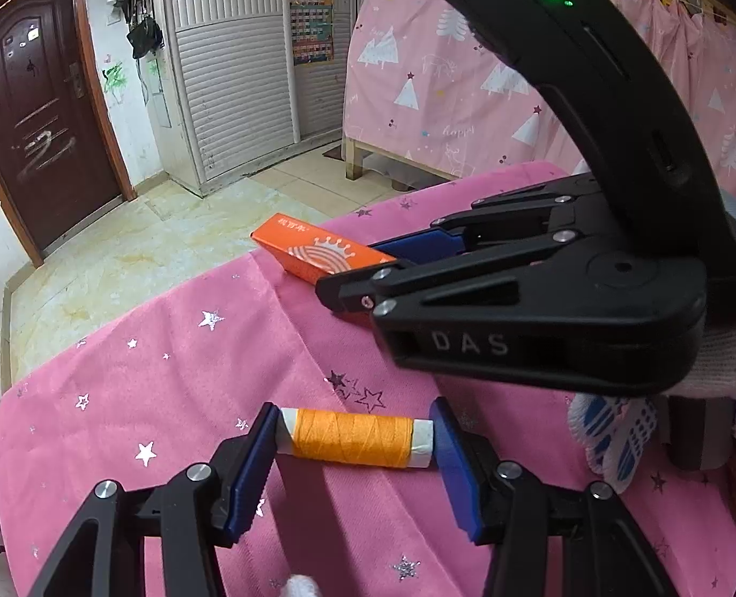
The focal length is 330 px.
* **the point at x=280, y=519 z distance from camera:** 0.096 m
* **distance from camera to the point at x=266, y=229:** 0.171 m
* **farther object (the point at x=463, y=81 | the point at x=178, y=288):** The point at x=463, y=81
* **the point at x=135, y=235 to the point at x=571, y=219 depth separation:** 1.400 m
